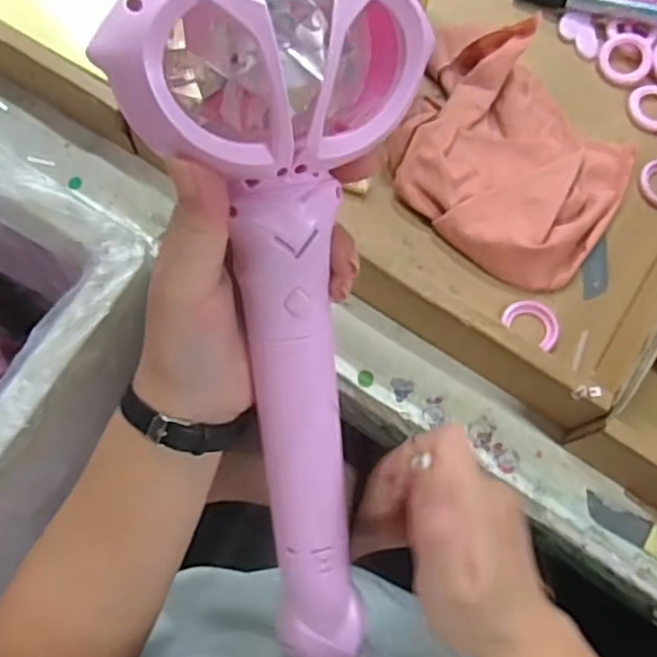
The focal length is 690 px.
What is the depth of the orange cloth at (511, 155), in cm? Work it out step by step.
Edge pixels: (427, 67), (622, 203)
True size ≈ 16.3 cm
Size in the image = √((622 - 427)² + (203 - 67)²) = 238 px
Distance from the camera = focal length × true size / size in the image = 690 × 16.3 / 238 = 47.3 cm
